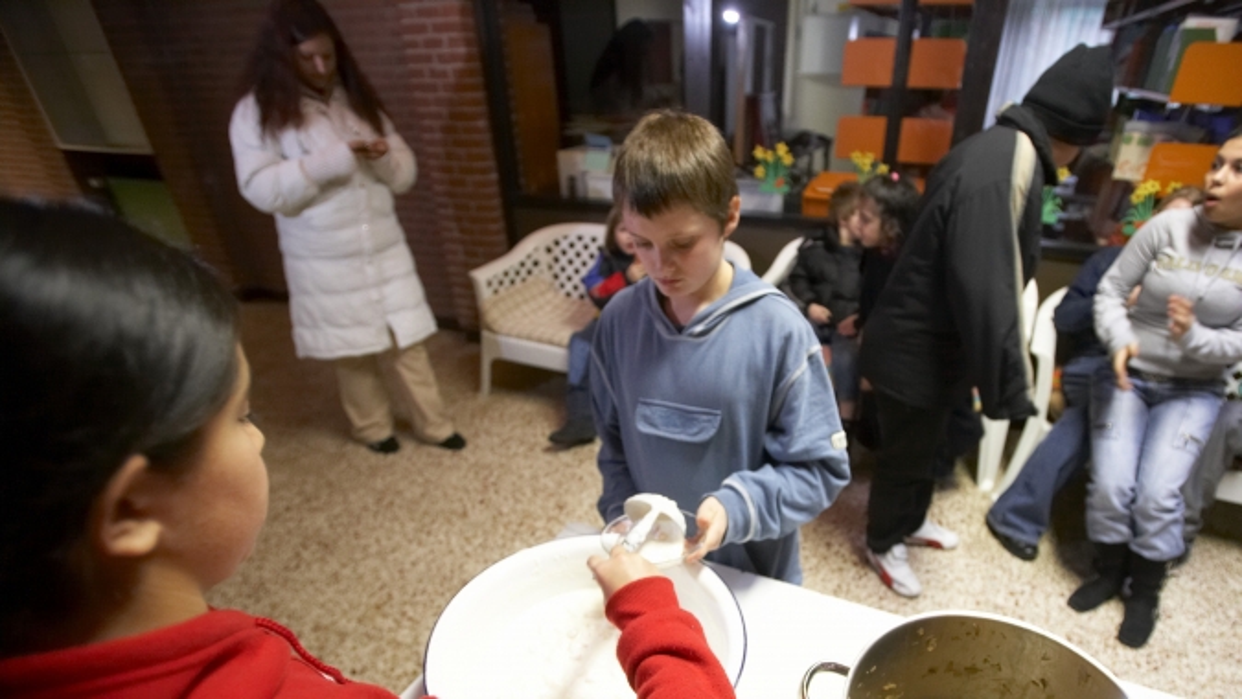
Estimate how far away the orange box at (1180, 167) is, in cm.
193.3
